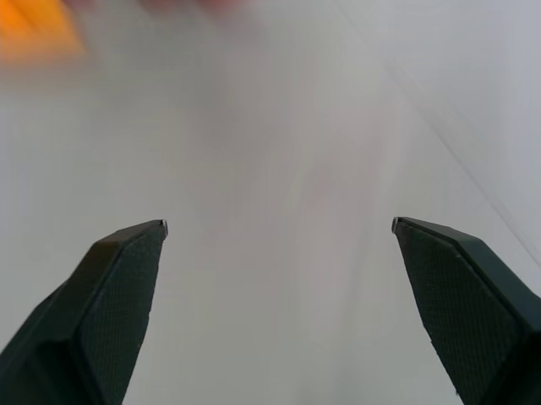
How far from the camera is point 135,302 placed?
7.8 cm

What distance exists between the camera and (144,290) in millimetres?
85

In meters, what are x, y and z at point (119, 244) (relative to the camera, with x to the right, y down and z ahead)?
(-0.032, 0.009, 0.074)

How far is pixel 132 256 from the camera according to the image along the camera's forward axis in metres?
0.08

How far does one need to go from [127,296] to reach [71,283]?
13mm

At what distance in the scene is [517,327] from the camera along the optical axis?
0.06m

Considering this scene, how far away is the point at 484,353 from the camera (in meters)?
0.06

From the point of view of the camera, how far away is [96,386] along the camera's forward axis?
0.06 m

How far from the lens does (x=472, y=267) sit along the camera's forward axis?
6.6 centimetres

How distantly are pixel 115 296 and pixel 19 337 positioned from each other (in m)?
0.02

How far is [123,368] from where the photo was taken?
0.07 m

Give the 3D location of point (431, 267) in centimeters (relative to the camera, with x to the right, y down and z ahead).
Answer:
(4.1, 1.6, 8.2)

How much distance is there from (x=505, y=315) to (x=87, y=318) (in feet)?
0.24

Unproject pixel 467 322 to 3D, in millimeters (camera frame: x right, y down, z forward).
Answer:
(42, 25, 69)

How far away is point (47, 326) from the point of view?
0.186 ft
